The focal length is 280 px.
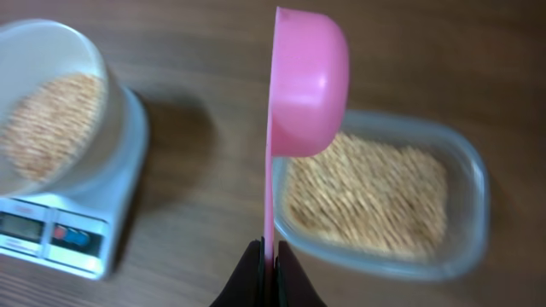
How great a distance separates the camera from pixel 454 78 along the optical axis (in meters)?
0.300

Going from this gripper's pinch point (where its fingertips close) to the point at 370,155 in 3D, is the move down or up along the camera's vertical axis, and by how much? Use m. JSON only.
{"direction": "up", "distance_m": 0.033}

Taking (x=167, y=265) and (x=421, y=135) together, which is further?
(x=167, y=265)

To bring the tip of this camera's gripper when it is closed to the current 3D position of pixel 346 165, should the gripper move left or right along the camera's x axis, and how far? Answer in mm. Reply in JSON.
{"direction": "right", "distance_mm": 70}

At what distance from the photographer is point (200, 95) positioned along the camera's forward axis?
1.099 feet

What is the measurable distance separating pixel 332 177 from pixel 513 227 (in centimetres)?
17.9

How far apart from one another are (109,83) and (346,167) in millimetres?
226

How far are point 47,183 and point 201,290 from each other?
17.0 centimetres

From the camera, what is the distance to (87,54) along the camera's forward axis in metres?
0.272

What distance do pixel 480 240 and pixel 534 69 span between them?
8.77 inches

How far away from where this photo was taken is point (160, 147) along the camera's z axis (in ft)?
1.065

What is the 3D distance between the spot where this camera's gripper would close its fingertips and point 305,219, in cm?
14.7

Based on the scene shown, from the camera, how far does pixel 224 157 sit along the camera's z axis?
12.26 inches

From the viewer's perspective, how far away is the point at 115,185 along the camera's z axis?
0.295 meters

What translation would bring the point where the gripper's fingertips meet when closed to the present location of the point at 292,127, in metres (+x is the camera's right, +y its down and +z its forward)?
(0.010, -0.046, 0.023)

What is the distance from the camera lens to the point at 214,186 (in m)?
0.305

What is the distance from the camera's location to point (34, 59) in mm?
288

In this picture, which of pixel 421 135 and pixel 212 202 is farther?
pixel 212 202

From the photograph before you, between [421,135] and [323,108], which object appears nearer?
[323,108]

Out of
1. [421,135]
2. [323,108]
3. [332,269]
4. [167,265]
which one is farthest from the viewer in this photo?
[167,265]

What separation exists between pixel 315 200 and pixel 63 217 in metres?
0.270

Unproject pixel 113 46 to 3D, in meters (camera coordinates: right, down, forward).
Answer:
(-0.213, -0.144, 0.371)

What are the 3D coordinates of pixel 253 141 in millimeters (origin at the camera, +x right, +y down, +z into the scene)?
(-18, -12, 312)

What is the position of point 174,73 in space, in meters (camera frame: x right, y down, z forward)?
(-0.121, -0.100, 0.347)

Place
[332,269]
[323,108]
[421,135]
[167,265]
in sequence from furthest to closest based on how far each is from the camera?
[167,265], [332,269], [421,135], [323,108]

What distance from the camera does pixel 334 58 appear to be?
11.5 centimetres

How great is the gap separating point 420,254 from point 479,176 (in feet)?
0.248
